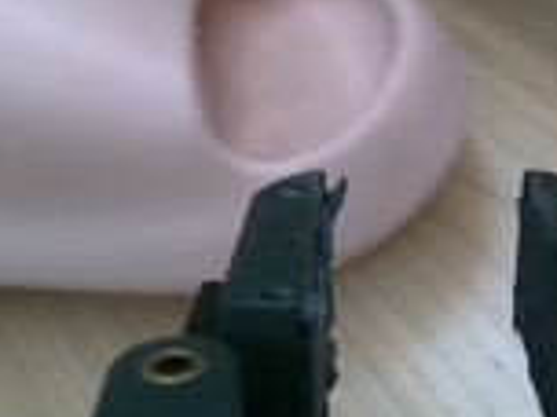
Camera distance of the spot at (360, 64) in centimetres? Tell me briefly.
I'd say 19.2 cm.

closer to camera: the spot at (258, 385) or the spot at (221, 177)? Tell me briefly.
I'd say the spot at (258, 385).

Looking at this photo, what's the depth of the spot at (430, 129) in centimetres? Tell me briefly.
Its depth is about 18.1 cm.

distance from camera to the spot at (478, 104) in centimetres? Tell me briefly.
I'd estimate 21.4 cm.

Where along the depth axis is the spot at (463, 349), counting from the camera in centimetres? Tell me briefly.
It's about 17.8 cm away.

